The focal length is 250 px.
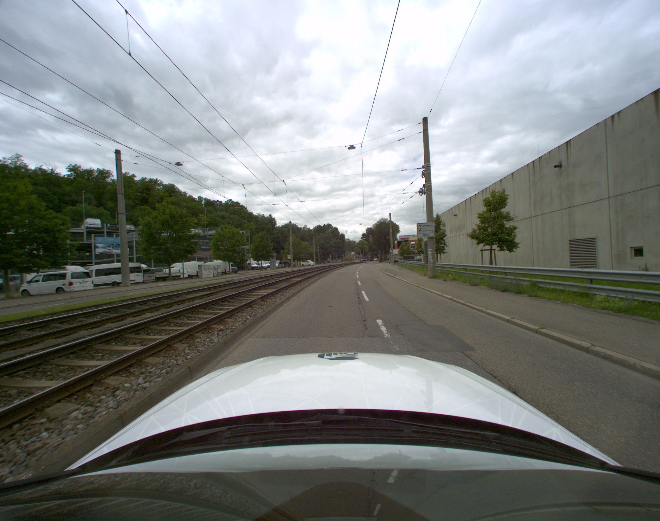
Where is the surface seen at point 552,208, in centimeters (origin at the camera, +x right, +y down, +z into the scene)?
(1321, -300, 1500)

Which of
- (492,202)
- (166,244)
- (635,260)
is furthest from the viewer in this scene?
(166,244)

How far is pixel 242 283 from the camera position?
18646 mm

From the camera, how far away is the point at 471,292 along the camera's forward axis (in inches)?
389

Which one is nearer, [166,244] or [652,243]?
[652,243]

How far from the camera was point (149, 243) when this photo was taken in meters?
25.7

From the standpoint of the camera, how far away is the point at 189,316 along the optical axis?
23.6 feet

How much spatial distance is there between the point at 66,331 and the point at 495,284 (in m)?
14.0

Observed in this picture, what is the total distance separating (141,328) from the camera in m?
5.80

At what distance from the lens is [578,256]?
13374 mm

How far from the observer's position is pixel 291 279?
19.9 metres

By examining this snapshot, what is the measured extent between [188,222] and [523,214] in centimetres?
3193

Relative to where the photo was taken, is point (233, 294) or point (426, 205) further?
point (426, 205)

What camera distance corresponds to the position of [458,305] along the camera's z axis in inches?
319

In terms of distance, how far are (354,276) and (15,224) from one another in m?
22.1

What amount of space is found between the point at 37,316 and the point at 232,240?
103 feet

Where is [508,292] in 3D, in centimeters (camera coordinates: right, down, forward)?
(650, 125, 925)

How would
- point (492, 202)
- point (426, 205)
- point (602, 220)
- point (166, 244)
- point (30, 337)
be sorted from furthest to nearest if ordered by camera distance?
1. point (166, 244)
2. point (426, 205)
3. point (492, 202)
4. point (602, 220)
5. point (30, 337)

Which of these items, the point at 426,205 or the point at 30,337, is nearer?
the point at 30,337

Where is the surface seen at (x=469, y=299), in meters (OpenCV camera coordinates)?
(4.72, 1.39, 8.66)

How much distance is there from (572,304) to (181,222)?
102ft

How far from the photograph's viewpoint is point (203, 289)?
45.9 feet

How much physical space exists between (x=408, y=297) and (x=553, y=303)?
4329 mm
